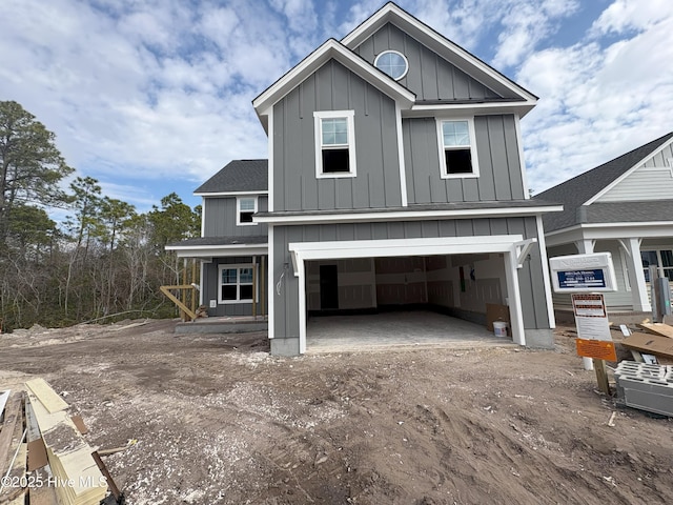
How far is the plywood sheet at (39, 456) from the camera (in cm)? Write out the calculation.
Opposite edges: (38, 438), (37, 469)
Real size ~ 26.7 cm
Apparent size = sqrt((38 - 37)**2 + (469 - 438)**2) = 31 px
Focal length ~ 280 px
Depth = focal length * real size / apparent size = 280 * 26.7 / 31 = 241.2 cm
